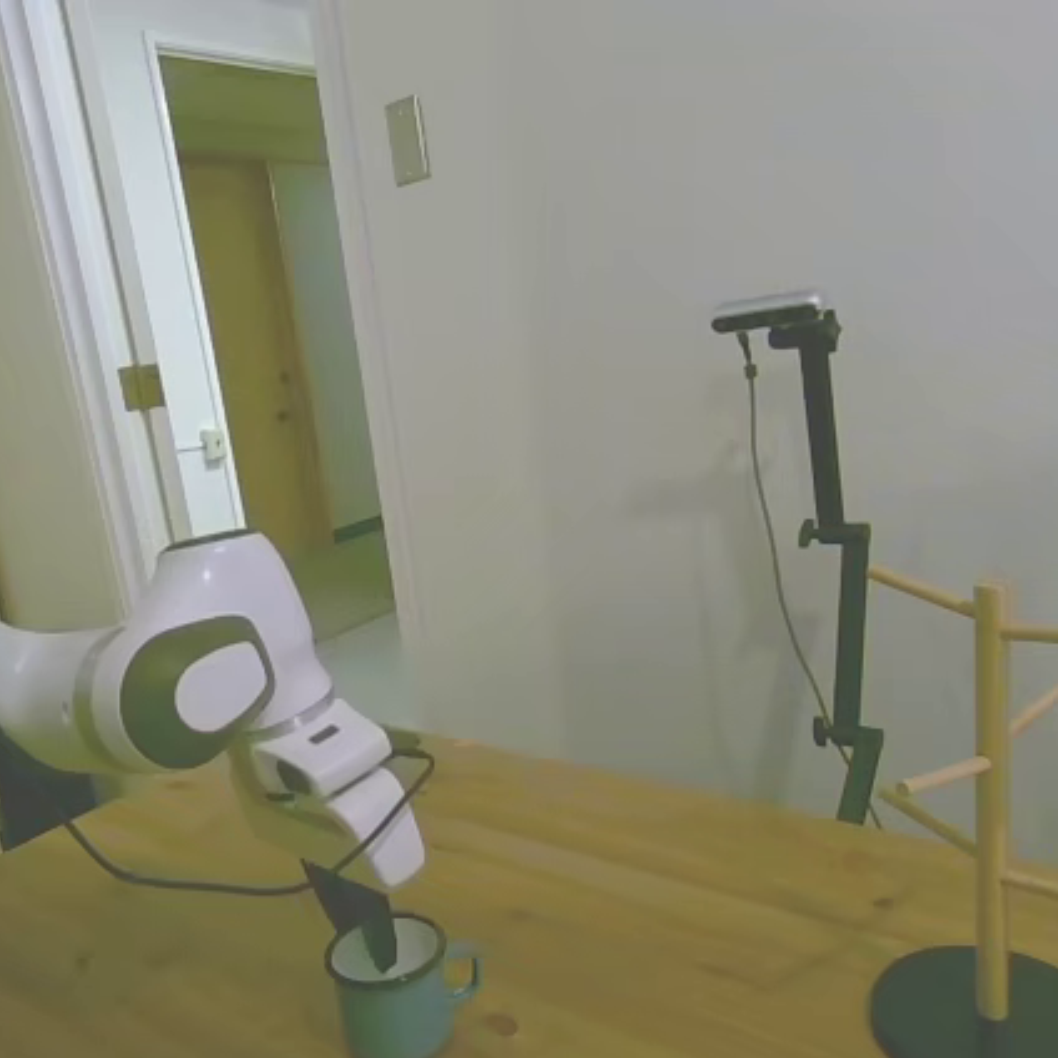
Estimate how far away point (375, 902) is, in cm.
72.5
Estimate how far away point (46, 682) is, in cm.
62.3
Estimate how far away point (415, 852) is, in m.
0.660
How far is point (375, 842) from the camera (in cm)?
64.2
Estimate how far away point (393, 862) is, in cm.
64.9
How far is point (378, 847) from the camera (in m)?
0.643
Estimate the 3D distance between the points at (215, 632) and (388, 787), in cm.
15.5
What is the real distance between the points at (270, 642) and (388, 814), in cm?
13.8
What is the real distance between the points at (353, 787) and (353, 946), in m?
0.187
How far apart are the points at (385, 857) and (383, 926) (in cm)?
11.7
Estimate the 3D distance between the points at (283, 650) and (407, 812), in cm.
13.7
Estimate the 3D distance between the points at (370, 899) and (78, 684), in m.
0.268
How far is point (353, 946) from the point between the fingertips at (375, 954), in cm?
1.9
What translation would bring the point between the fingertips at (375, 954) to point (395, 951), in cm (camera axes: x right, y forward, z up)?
1.6, -1.3, 0.7
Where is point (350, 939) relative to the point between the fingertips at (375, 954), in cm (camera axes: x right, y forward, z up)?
-2.0, 0.1, 1.1
